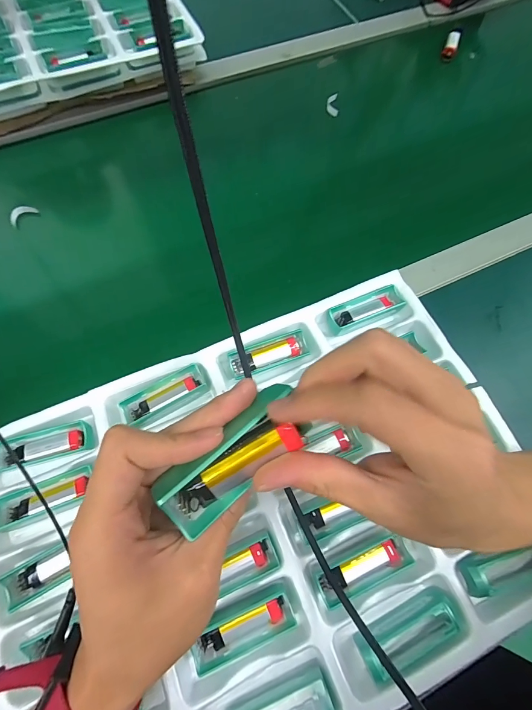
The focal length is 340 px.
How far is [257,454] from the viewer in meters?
0.153

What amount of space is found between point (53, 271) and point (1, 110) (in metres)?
0.320

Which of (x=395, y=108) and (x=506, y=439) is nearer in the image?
(x=506, y=439)

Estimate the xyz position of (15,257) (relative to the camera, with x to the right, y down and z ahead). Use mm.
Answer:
(-501, -195, 683)

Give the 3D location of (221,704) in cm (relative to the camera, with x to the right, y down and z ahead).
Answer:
(-3.4, 26.3, 25.7)

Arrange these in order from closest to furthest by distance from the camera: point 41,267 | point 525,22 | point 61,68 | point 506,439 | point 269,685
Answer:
point 269,685
point 506,439
point 61,68
point 41,267
point 525,22

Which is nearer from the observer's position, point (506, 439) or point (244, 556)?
point (244, 556)

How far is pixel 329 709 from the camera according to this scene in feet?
0.794

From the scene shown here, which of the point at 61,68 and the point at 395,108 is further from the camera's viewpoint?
the point at 395,108

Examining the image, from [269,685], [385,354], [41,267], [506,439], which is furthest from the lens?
[41,267]

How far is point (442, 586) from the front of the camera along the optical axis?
0.278 meters

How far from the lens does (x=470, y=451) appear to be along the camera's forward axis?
4.86 inches

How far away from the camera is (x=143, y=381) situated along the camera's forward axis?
1.072 feet

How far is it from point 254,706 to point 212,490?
0.216 metres

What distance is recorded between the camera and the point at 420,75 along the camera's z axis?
75.9 centimetres

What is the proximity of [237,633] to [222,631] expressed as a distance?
0.012 meters

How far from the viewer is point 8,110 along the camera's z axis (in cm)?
45.6

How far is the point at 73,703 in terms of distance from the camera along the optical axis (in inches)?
5.94

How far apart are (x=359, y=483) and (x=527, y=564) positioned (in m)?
0.259

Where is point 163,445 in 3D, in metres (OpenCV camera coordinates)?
(-0.043, 0.038, 0.145)

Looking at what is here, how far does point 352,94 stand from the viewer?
2.783 ft

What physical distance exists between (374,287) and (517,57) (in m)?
1.299

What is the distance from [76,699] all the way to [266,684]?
0.162 metres
